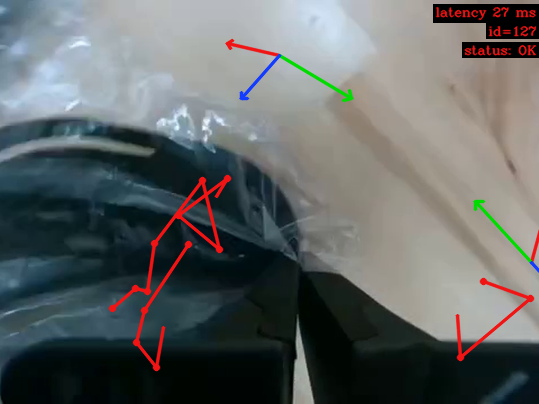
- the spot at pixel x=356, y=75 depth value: 4 inches
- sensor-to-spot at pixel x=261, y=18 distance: 4 inches
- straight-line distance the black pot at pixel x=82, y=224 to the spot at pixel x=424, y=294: 4 inches
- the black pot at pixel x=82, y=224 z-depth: 4 inches
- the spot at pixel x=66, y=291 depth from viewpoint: 5 inches
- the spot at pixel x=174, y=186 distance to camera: 4 inches
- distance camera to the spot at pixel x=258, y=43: 4 inches
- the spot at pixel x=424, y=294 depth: 5 inches
